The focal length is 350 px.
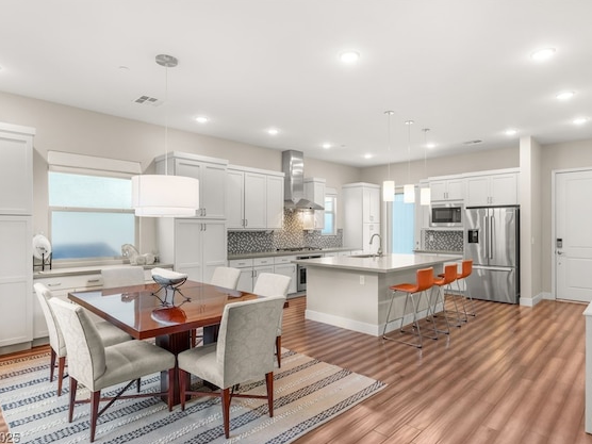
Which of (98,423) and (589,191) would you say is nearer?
(98,423)

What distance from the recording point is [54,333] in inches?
109

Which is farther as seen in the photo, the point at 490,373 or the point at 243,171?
the point at 243,171

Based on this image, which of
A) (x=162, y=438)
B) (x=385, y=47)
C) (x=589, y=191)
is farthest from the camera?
(x=589, y=191)

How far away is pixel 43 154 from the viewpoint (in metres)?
4.41

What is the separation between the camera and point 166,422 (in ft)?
8.10

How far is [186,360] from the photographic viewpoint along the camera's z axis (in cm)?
248

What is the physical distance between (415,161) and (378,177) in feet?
3.44

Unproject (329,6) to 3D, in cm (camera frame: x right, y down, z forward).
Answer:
(23, -149, 246)

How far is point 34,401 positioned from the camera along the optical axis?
278cm

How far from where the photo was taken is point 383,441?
2.24 metres

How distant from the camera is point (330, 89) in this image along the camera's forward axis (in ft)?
13.0

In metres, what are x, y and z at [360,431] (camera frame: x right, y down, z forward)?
(0.43, 1.40, 2.35)

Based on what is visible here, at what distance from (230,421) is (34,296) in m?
2.88

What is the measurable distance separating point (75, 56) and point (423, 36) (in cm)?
305

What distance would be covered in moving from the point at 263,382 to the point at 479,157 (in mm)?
6386

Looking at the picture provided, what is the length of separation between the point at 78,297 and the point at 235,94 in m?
2.67

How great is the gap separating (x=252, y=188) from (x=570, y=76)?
466cm

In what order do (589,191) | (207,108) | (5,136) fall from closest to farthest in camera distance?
(5,136) → (207,108) → (589,191)

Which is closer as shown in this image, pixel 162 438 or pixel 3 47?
pixel 162 438

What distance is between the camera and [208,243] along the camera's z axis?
17.7 ft

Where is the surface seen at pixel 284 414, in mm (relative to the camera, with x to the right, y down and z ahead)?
(-79, 1385, 2544)

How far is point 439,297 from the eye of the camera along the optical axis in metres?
5.53
